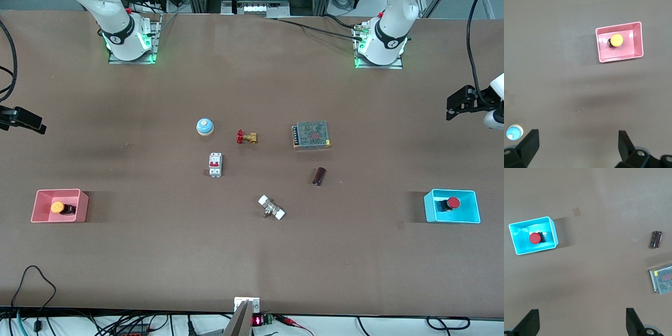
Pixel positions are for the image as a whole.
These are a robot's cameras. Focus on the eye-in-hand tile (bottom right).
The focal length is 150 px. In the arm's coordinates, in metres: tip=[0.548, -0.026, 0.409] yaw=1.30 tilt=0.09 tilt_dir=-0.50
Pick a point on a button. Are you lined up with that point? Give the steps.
Button: at (534, 238)
Going straight down, the gripper lands at: (592, 253)
Gap right in the picture ≈ -0.190 m
Gap up in the picture ≈ 0.069 m
Picture right, in the arm's axes = (cos(yaw), sin(yaw)) = (cos(1.30), sin(1.30)) = (0.267, 0.964)
Picture up, in the arm's axes = (-sin(yaw), cos(yaw)) = (-0.964, 0.267)
Move = gap right × picture right + gap up × picture up = -0.190 × (0.267, 0.964) + 0.069 × (-0.964, 0.267) = (-0.117, -0.165) m
New position = tip + move = (0.548, -0.026) + (-0.117, -0.165) = (0.431, -0.191) m
Length of the move = √((-0.117)² + (-0.165)²) = 0.202 m
Lined up (within 0.02 m)? 0.202 ≥ 0.02, so no
